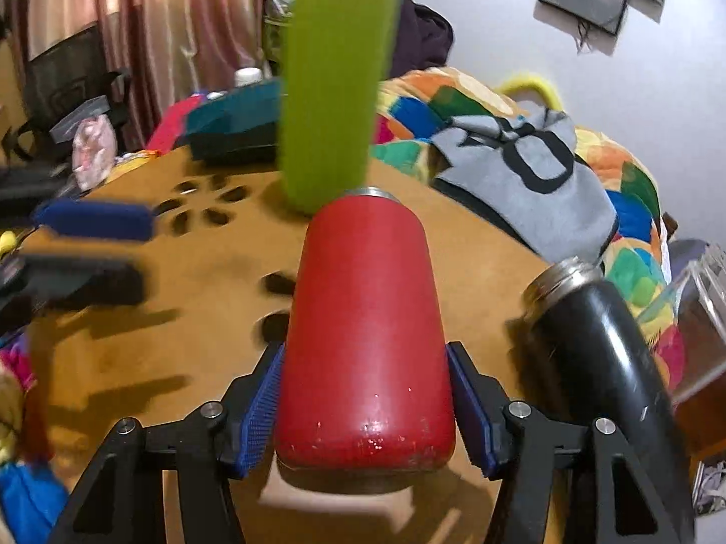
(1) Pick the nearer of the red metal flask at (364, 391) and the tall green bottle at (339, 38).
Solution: It's the red metal flask.
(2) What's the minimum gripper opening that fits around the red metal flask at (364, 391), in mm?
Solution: I'd say 54 millimeters.
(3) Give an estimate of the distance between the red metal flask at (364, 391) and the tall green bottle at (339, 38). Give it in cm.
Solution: Just about 15.8 centimeters.
